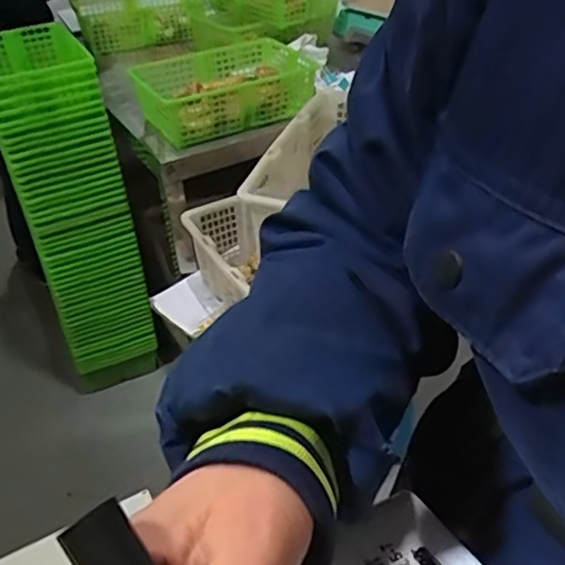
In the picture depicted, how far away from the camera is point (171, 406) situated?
0.27 m

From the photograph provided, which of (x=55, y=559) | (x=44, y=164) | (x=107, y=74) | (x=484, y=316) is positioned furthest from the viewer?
(x=107, y=74)

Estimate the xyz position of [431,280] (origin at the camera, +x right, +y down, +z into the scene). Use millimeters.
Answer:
(58, -1, 238)

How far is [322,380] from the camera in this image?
10.08 inches

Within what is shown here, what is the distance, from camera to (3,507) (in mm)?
1422

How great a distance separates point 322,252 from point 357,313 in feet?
0.17

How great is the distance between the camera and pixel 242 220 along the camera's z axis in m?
1.25

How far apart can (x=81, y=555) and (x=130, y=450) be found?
143.1 centimetres

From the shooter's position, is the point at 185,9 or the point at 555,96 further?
the point at 185,9

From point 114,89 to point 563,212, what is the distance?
1.36 meters

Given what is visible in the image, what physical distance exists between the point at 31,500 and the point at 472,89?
1503mm

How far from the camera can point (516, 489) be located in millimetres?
330

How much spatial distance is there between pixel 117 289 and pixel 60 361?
0.42 metres

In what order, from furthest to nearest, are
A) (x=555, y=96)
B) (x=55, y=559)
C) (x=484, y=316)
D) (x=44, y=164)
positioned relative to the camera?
(x=44, y=164)
(x=55, y=559)
(x=484, y=316)
(x=555, y=96)

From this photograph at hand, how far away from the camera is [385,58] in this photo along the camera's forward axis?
0.33 m

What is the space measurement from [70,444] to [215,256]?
72.2cm

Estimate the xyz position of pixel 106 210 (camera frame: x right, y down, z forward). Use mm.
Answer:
(-378, -155, 1333)

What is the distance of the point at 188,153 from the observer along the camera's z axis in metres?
1.16

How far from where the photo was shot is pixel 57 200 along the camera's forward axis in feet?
4.20

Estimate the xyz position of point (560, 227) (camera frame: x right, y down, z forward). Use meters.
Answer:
(0.091, -0.018, 0.199)

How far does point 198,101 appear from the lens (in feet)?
3.68

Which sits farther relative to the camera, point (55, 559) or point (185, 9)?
point (185, 9)

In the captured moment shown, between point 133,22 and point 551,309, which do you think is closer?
point 551,309
